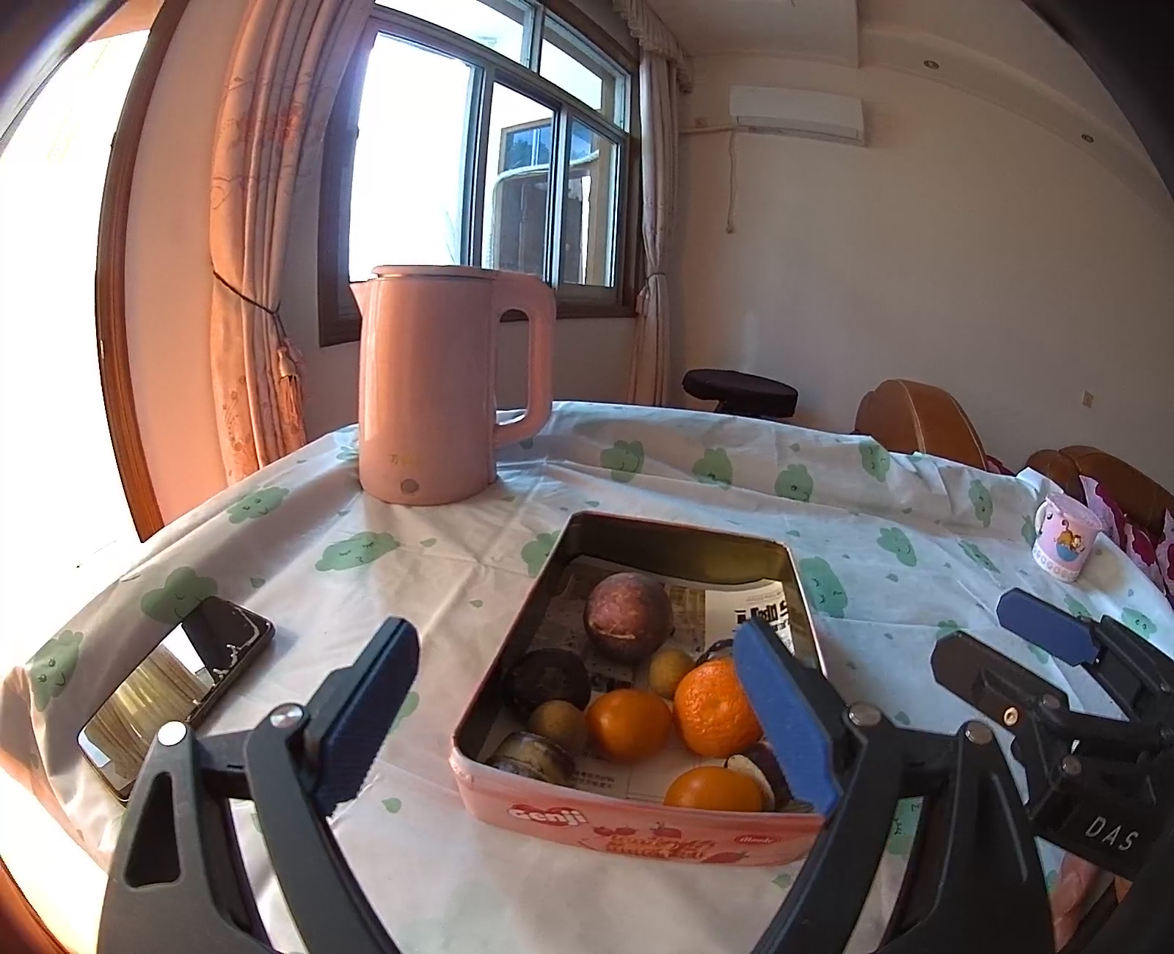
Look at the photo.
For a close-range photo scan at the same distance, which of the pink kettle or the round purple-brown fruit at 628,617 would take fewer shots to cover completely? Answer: the round purple-brown fruit
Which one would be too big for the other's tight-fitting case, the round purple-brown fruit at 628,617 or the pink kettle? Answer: the pink kettle
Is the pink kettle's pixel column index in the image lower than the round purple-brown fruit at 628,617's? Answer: yes
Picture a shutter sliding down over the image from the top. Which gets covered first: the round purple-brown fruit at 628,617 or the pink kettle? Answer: the pink kettle
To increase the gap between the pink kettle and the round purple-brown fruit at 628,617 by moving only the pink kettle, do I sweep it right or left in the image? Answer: left
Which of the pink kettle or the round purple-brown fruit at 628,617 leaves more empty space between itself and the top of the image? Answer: the round purple-brown fruit
